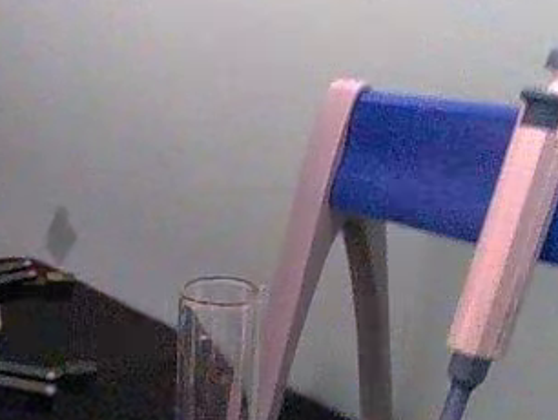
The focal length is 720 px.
Of the point at x=354, y=397 and the point at x=44, y=260, the one sitting further away is the point at x=44, y=260.
Comparing the point at x=347, y=187 and the point at x=547, y=260, the smaller distance from the camera belongs to the point at x=547, y=260.
Between the point at x=42, y=287 and the point at x=190, y=41, the one that lies farther from the camera is the point at x=190, y=41.
A straight line from the point at x=190, y=41 to the point at x=347, y=187 would be 311 mm long.
The point at x=323, y=205 lies at roughly 420 mm from the camera.
